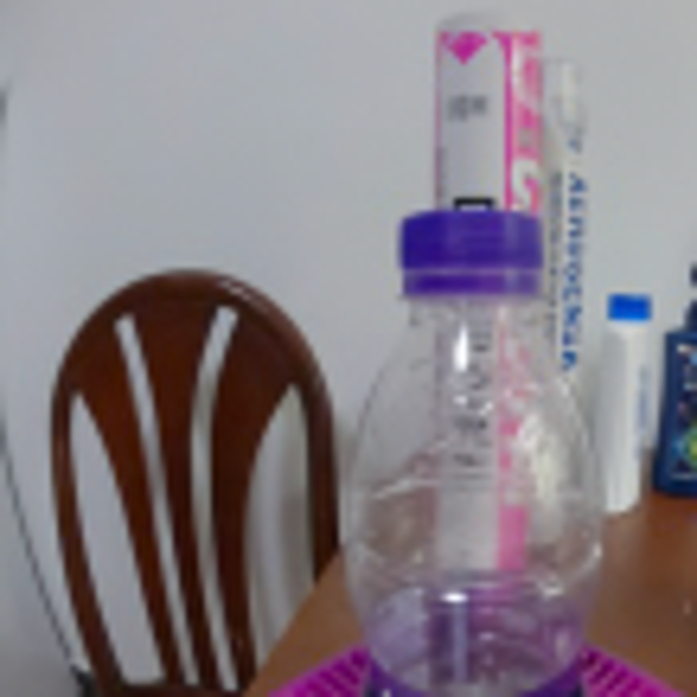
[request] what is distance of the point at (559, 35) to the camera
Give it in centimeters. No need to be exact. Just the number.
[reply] 61
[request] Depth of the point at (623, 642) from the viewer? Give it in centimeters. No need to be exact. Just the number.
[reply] 27
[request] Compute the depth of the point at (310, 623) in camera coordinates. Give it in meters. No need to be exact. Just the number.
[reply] 0.33
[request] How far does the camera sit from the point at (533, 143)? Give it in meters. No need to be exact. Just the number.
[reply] 0.31
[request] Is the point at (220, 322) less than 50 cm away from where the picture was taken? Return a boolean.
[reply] False
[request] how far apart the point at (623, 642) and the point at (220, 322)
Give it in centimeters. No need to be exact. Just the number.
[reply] 55
